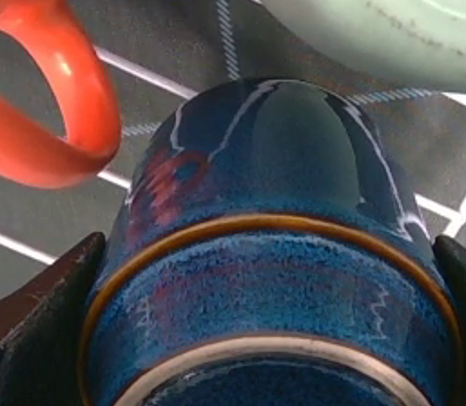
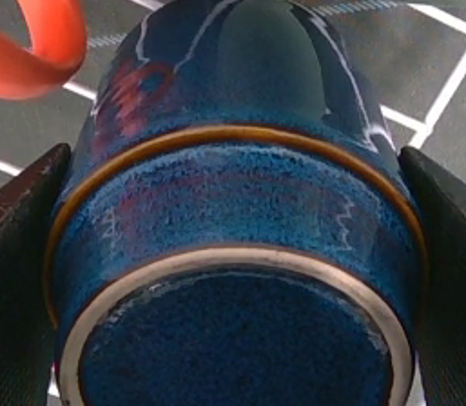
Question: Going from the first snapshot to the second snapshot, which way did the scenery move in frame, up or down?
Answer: up

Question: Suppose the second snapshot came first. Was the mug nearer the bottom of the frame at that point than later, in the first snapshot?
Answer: no

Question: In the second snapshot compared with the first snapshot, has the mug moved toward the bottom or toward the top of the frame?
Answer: toward the top

